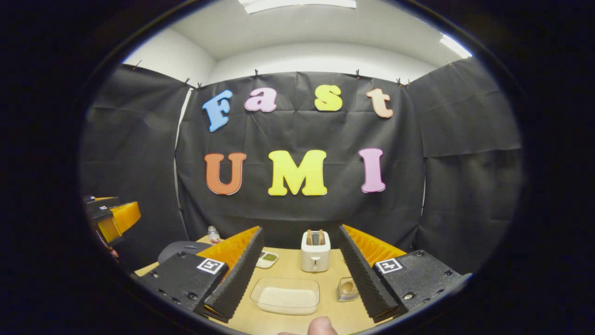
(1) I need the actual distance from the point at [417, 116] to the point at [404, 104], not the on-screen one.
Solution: around 16.4 cm
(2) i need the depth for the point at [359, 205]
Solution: around 87.7 cm
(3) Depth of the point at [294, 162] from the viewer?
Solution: around 94.4 cm
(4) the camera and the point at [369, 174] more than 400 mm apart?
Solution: yes
